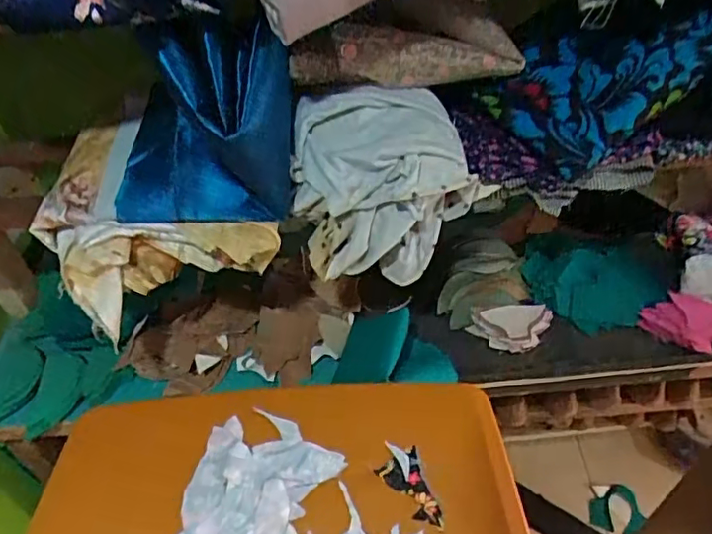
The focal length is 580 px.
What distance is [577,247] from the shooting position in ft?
2.870

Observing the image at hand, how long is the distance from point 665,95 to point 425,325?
407mm

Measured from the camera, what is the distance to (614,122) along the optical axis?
56.6cm

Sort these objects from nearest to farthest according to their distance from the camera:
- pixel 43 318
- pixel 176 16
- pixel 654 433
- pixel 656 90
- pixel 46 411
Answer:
pixel 176 16 → pixel 656 90 → pixel 46 411 → pixel 43 318 → pixel 654 433

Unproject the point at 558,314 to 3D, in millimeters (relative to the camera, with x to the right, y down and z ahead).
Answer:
(276, 65, 785)

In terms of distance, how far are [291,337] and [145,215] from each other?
12.01 inches

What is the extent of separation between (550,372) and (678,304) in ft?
0.674

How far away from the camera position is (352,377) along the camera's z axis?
785 millimetres

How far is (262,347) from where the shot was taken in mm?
837

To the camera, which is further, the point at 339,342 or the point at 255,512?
the point at 339,342

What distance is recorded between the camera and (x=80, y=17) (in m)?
0.463

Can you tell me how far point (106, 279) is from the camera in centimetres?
61.0

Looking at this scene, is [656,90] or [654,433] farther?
[654,433]

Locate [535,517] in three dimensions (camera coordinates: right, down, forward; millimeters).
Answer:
(360, 503, 1153)

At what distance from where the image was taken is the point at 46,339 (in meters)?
0.838

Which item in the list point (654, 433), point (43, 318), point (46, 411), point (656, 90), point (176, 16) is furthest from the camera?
point (654, 433)

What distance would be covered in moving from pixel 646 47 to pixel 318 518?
0.558 m

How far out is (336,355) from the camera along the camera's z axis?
0.788 meters

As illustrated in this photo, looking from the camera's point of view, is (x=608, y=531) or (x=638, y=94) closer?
(x=638, y=94)

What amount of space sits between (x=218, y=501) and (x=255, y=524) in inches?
1.82

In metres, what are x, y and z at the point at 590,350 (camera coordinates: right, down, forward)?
(0.309, 0.110, 0.756)

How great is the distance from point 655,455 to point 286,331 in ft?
2.748

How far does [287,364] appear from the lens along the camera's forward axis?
0.792 meters
